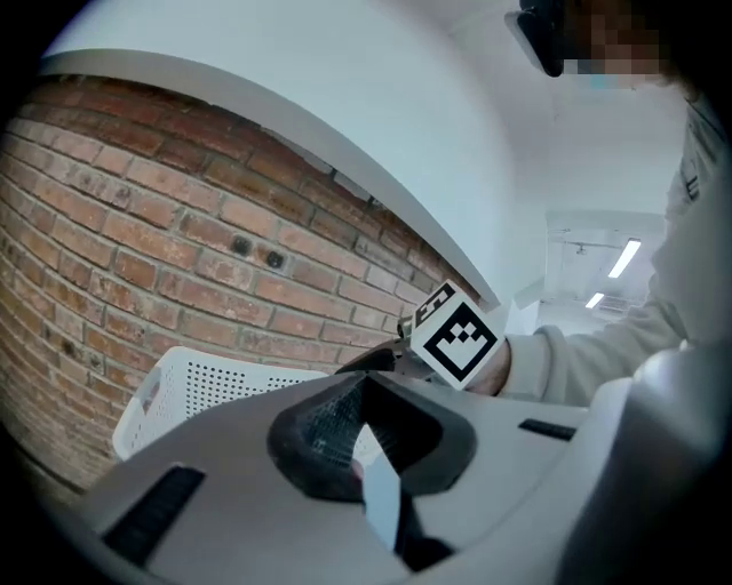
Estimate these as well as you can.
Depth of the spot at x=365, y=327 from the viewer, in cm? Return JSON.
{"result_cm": 47.5}
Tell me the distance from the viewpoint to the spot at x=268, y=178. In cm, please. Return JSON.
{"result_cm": 28.8}
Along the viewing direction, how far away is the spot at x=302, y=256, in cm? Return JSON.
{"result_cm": 35.6}
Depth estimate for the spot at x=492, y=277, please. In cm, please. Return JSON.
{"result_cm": 67.6}
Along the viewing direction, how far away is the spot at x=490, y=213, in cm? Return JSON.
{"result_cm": 59.7}
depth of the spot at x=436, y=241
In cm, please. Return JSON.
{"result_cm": 48.4}
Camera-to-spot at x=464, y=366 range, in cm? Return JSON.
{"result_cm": 12.4}
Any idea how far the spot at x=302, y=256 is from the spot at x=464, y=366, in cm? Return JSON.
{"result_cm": 34.5}
